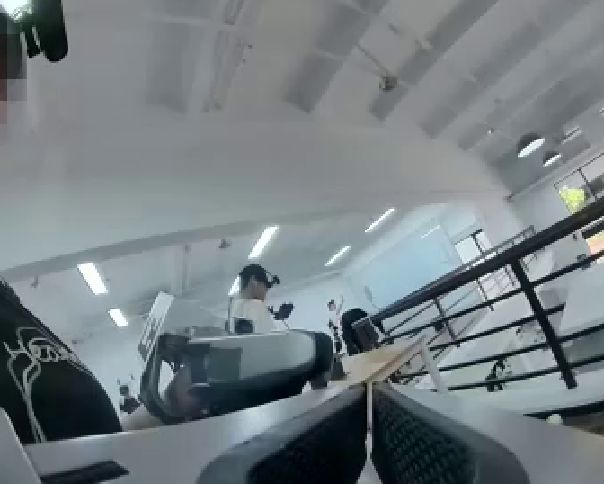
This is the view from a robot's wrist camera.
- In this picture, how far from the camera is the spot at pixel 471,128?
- approx. 500 cm
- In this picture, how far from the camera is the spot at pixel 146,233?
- approx. 224 cm
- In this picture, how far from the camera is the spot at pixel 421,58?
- approx. 332 cm
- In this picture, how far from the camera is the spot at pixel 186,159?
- approx. 259 cm
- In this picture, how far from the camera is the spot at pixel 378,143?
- approx. 407 cm
